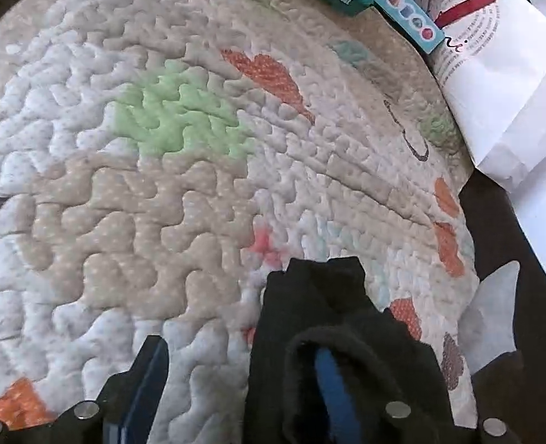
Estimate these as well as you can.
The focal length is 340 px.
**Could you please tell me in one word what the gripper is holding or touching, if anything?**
Fabric

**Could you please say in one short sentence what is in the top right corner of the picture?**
It is a white item with a red pattern along its edge.

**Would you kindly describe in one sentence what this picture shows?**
A gripper is at a piece of dark fabric lying on a pale quilted surface with green and reddish patches, with a white item and other things along the right side.

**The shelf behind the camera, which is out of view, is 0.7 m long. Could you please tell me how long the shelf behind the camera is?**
0.7 m

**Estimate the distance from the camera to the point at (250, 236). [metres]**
0.194

